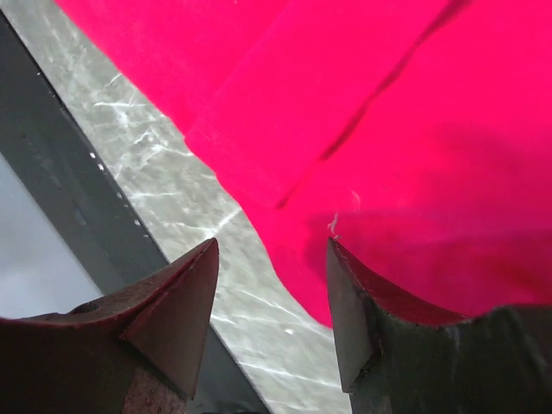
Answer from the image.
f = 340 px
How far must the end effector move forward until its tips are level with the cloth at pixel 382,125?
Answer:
4.7 cm from the fingertips.
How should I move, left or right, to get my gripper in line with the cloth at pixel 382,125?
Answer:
Right, judging by the image.
